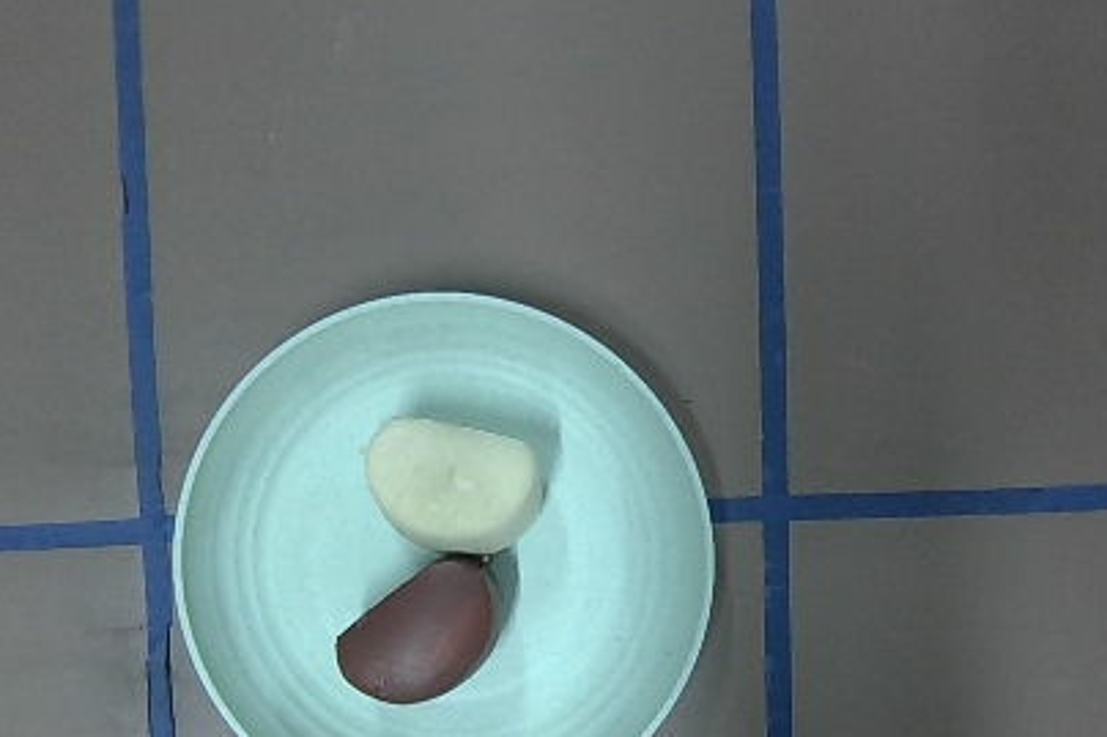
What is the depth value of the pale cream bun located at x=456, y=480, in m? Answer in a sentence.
The range from the camera to the pale cream bun located at x=456, y=480 is 0.449 meters.

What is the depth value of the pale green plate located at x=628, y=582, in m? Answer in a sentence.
The range from the camera to the pale green plate located at x=628, y=582 is 0.491 meters.

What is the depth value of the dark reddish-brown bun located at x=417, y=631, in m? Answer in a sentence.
The range from the camera to the dark reddish-brown bun located at x=417, y=631 is 0.451 meters.

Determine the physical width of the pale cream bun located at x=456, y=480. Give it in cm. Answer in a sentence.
The span of the pale cream bun located at x=456, y=480 from edge to edge is 6.4 centimeters.

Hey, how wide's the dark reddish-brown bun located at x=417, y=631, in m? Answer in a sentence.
For the dark reddish-brown bun located at x=417, y=631, the width is 0.039 meters.

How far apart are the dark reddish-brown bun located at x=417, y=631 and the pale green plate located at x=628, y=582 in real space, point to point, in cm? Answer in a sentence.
The dark reddish-brown bun located at x=417, y=631 and the pale green plate located at x=628, y=582 sit about 8.6 centimeters from each other.

